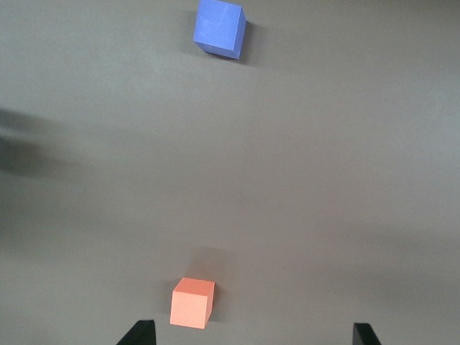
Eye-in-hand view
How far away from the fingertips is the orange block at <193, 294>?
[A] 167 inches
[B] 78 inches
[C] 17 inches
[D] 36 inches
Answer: [C]
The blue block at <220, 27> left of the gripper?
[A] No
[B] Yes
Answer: [B]
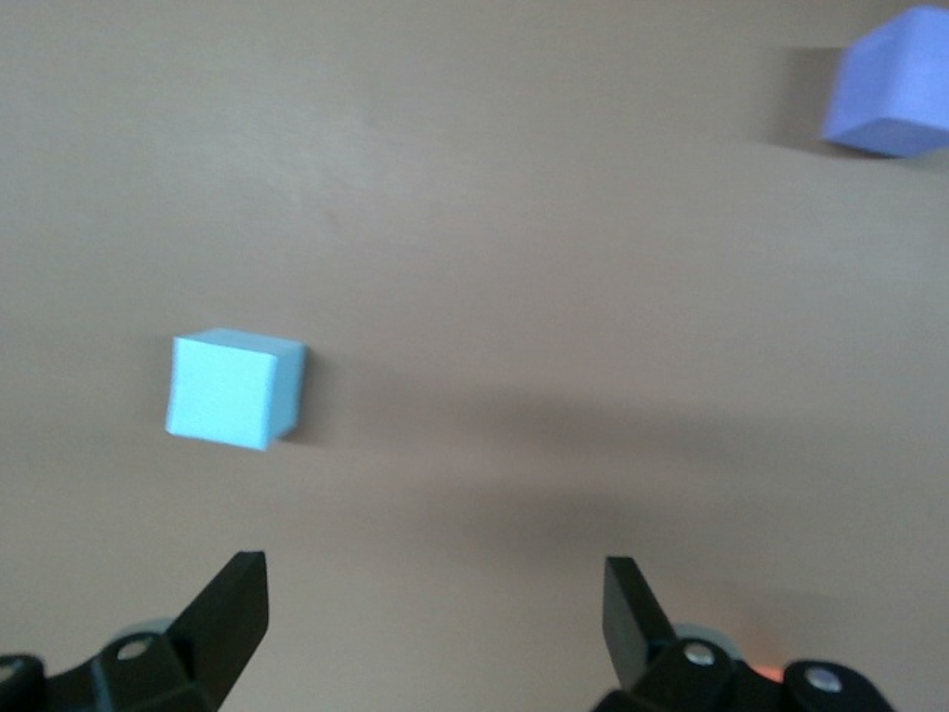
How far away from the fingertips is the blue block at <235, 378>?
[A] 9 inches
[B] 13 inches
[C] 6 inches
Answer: [A]
